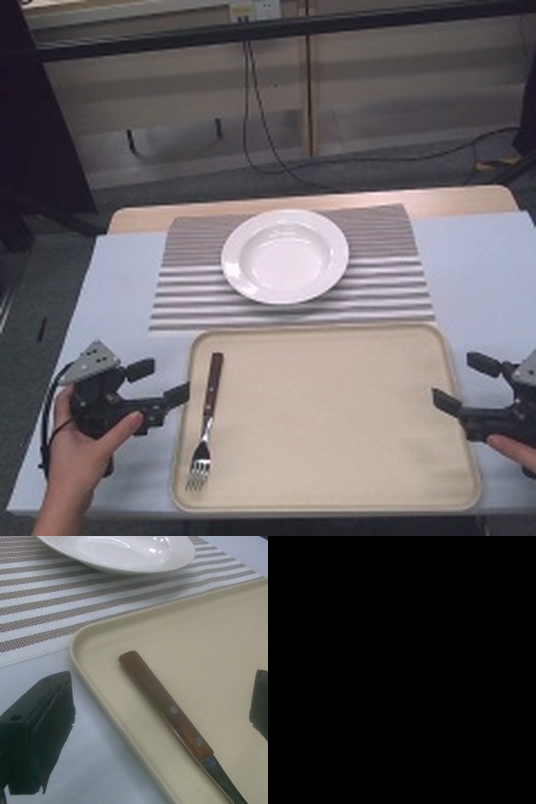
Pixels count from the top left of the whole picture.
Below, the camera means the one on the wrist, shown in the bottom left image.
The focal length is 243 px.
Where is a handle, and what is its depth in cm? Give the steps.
Position in the image: (164, 704)
Endpoints: (126, 653), (206, 757)
Span in the image = √((206 - 126)² + (757 - 653)²) = 131 px
Actual span ≈ 9.8 cm
Distance = focal length · actual span / span in the image = 243 · 9.8 / 131 = 18.2 cm
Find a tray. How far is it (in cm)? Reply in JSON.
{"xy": [238, 630], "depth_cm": 27.7}
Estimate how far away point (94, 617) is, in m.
0.240
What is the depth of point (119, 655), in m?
0.210
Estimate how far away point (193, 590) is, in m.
0.322
